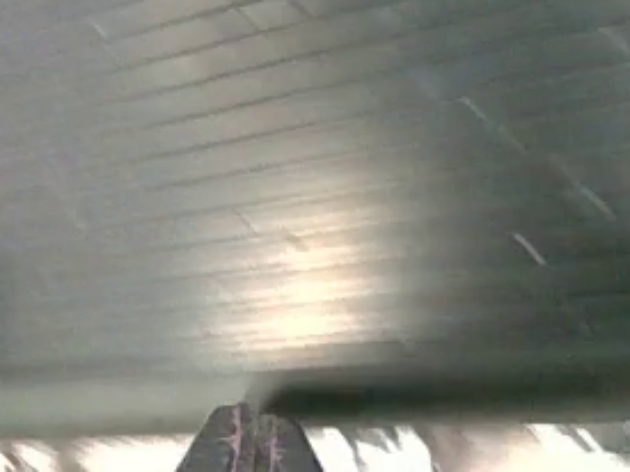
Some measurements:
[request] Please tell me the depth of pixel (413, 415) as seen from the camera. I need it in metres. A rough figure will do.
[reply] 0.15
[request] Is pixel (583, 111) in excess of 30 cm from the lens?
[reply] No
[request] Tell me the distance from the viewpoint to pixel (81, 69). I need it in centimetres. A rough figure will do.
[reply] 16
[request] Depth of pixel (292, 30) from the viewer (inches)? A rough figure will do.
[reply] 6
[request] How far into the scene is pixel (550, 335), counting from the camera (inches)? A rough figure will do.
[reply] 5
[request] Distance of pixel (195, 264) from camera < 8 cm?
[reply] No
